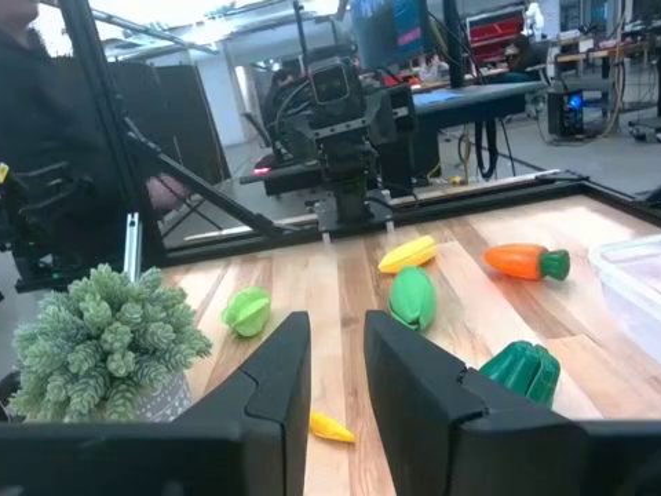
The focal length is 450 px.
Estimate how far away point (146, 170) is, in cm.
75.3
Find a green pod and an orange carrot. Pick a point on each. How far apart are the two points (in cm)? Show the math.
Green pod: pixel (413, 296), depth: about 44.3 cm
Orange carrot: pixel (521, 261), depth: about 48.5 cm
Difference across the image: about 13.3 cm
Depth difference = 48.5 - 44.3 = 4.2 cm
Distance = sqrt(difference across the image^2 + depth difference^2) = sqrt(13.3^2 + 4.2^2) = 13.9 cm
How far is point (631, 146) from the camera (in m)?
3.99
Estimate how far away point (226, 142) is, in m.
4.86
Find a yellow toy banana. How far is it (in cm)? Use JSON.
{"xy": [325, 427], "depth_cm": 33.5}
